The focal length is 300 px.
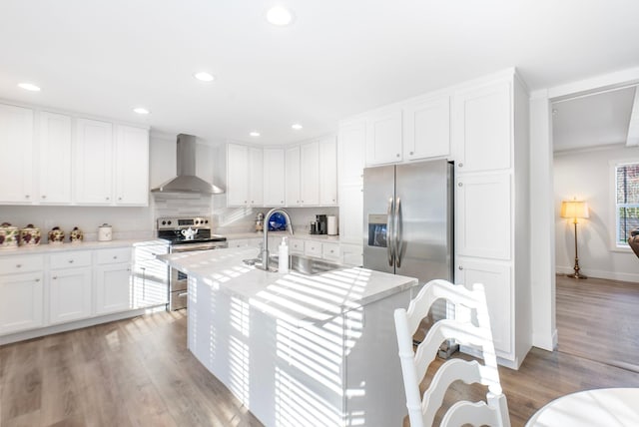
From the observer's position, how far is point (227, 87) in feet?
8.74

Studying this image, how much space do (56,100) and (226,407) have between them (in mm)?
3271

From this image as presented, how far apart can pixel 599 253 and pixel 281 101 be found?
20.7ft

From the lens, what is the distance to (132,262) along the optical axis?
11.5 feet

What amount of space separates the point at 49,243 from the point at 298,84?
3326 mm

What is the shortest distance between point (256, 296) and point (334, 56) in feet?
5.73

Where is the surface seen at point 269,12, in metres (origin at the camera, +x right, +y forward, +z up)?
(-0.28, 1.66, 1.13)

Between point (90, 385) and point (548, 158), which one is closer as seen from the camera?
point (90, 385)

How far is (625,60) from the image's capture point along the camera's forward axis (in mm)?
2188

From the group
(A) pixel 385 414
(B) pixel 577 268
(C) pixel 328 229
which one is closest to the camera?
(A) pixel 385 414

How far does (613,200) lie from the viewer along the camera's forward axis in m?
5.29

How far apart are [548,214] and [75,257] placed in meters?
4.72

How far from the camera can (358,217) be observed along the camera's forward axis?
11.4 ft

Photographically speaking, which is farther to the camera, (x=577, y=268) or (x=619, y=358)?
(x=577, y=268)

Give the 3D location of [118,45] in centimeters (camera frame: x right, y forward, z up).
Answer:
(-134, 198, 112)

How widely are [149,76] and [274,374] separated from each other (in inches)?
96.4

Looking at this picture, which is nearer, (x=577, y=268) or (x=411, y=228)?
(x=411, y=228)

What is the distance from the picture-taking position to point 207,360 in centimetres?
232

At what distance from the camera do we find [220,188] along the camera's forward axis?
4695 mm

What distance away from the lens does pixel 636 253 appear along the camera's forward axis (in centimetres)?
450

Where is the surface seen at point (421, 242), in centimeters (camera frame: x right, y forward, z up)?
(92, 267, -27)

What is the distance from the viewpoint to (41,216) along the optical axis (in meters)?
3.42

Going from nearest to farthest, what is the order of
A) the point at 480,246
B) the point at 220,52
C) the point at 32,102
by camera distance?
the point at 220,52 → the point at 480,246 → the point at 32,102
